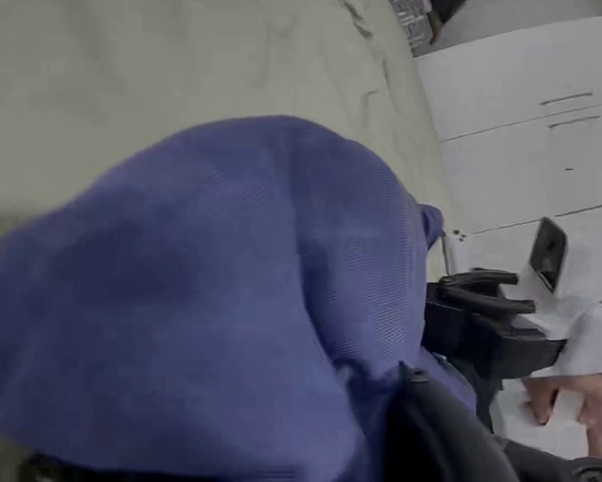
Of the point at (x=504, y=328) and the point at (x=184, y=99), which has the smaller depth? Tell me briefly.
Looks like the point at (x=184, y=99).
Estimate depth: the point at (x=495, y=130). No need to be exact. Tell me briefly.
About 116 cm.
If you stretched a string from the point at (x=496, y=158) straight to the point at (x=184, y=99), how long would it be? No need to be exact. Tell me briefly.
Roughly 145 cm.
depth check: the point at (x=228, y=19) beyond the point at (x=496, y=158)?
No.
distance camera the point at (x=484, y=46)
No need to be exact. Tell me briefly.
Around 112 cm.
Tell me the distance from the viewpoint to the point at (x=554, y=149). No need to be exact. Tell me briefly.
Approximately 102 cm.
